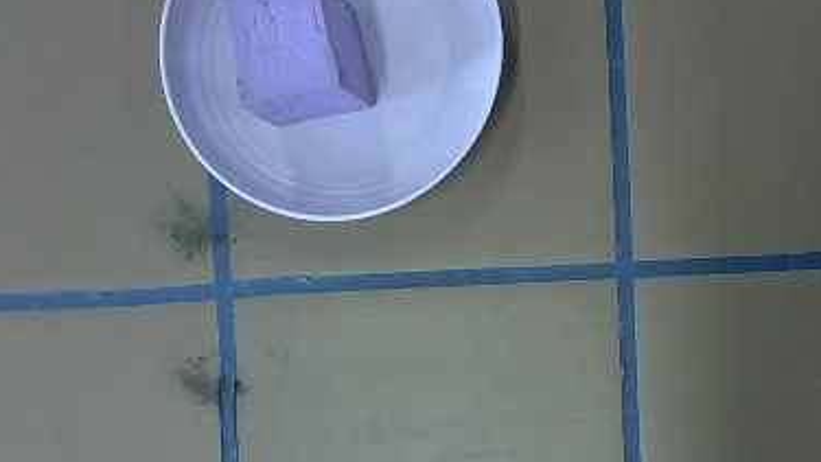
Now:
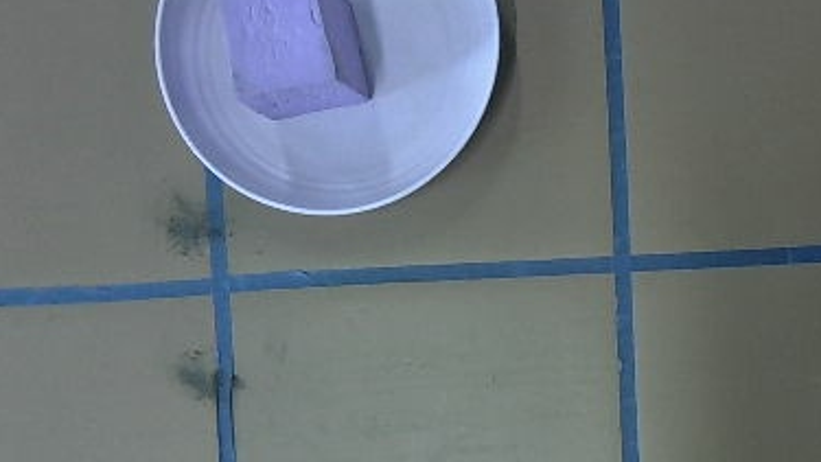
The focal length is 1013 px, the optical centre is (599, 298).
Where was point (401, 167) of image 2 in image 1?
[405, 173]
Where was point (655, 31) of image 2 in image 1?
[658, 38]
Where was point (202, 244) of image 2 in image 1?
[205, 249]
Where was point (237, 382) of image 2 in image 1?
[240, 387]
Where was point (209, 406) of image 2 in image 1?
[212, 411]
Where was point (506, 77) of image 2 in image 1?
[510, 84]
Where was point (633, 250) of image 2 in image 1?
[635, 257]
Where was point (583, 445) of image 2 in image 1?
[585, 451]
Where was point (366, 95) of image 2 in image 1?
[370, 101]
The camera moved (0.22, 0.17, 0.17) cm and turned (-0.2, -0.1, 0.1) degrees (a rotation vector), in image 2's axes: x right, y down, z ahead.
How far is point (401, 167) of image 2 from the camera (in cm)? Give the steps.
Match in image 1: (405, 173)
Lens distortion: small
Corrected for the turn = (405, 173) rotated by (0.2, 0.1, -0.1) degrees = (407, 170)
Parallax in x = 407 - 401 = 6 px, too small to triangulate
Depth by eye ~ 59.4 cm
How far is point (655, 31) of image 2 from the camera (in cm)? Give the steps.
Match in image 1: (658, 38)
Lens distortion: small
Corrected for the turn = (658, 38) rotated by (0.2, 0.1, -0.1) degrees = (659, 34)
Parallax in x = 659 - 655 = 4 px, too small to triangulate
Depth by eye ~ 59.6 cm
